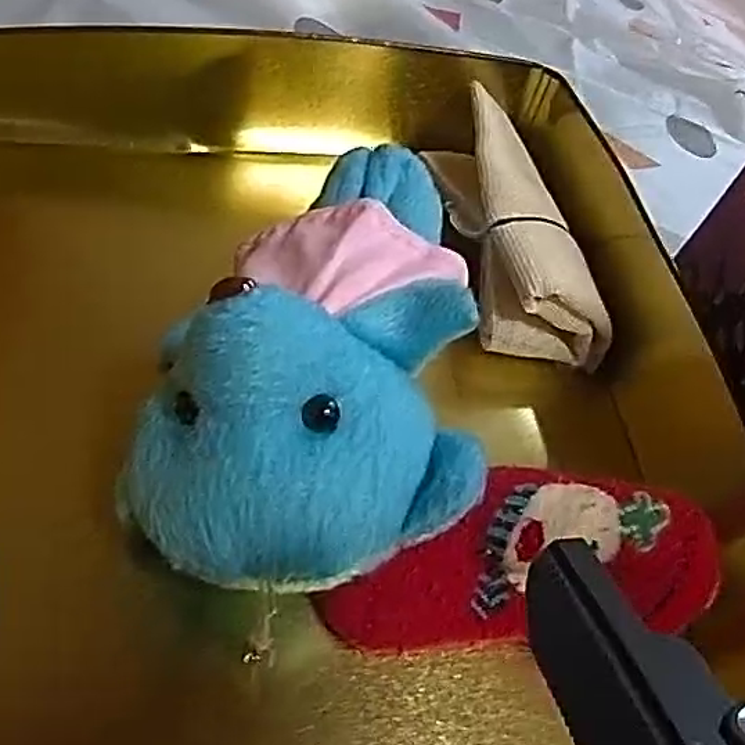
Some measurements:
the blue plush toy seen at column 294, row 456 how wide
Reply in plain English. It's about 10.1 centimetres across.
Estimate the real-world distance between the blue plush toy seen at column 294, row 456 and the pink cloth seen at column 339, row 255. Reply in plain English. Estimated: 6.5 centimetres.
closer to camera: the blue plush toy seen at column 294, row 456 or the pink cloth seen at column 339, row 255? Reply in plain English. The blue plush toy is closest.
